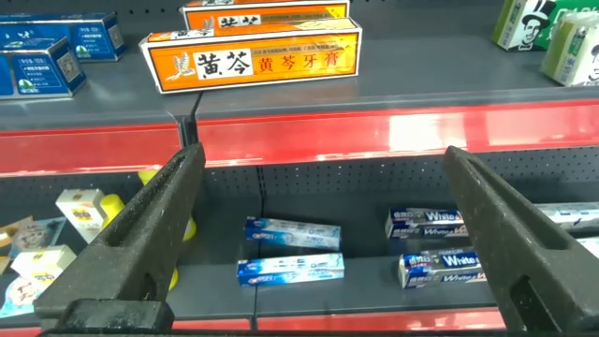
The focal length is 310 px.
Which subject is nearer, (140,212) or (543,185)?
(140,212)

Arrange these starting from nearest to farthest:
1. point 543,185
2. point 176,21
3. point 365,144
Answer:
point 365,144
point 176,21
point 543,185

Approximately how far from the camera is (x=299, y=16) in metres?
0.368

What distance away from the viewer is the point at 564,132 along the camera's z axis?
26.3 centimetres

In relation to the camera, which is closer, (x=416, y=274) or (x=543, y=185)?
(x=416, y=274)

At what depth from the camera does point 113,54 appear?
1.273 feet

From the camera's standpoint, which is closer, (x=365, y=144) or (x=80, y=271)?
(x=80, y=271)

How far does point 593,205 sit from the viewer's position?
61.1cm

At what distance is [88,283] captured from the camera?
6.8 centimetres

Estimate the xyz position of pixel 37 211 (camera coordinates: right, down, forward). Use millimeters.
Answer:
(-629, 92, 730)

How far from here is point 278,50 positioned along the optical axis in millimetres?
286

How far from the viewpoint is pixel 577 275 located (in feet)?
0.225

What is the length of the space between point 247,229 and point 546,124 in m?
0.513

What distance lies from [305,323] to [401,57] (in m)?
0.448

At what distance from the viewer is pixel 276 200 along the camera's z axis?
2.350ft

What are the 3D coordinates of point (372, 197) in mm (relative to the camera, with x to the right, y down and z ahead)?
(172, 56, 710)

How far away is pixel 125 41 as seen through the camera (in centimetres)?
44.3

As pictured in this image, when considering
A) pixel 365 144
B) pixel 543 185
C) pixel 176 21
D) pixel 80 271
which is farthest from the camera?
pixel 543 185

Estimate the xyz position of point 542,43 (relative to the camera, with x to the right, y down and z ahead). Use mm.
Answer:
(266, -141, 328)

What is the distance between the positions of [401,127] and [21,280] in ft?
2.436

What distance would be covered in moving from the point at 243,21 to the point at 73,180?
0.604 m

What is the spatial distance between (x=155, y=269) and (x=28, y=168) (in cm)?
30.8

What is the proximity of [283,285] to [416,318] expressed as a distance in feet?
0.796
